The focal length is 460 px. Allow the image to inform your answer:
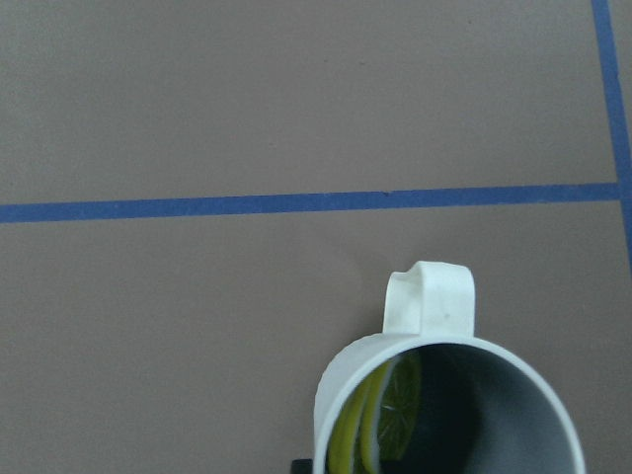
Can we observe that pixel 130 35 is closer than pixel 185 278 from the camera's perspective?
No

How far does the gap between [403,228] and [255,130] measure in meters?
0.10

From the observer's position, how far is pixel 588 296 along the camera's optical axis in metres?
0.24

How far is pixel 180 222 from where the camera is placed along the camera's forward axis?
24.4 centimetres

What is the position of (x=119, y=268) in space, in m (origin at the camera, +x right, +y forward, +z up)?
(-0.103, 0.240, -0.015)

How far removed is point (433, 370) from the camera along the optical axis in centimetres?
22.4

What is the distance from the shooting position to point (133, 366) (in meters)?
0.23

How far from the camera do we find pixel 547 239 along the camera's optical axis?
0.24 m

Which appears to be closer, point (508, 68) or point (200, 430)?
point (200, 430)

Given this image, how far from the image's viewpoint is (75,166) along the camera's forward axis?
0.25 meters

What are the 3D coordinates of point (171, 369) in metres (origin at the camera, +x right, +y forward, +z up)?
(-0.074, 0.233, -0.066)

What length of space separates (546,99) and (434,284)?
0.476 feet

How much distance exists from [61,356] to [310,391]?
128 mm

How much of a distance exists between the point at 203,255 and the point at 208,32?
0.419 feet

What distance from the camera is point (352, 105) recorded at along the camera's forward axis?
0.26 metres

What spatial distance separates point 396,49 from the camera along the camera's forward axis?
0.26 meters

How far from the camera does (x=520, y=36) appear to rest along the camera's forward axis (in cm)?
26.3

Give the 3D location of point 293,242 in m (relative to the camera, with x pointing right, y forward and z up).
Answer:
(-0.012, 0.243, -0.001)

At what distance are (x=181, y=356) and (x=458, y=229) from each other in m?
0.16
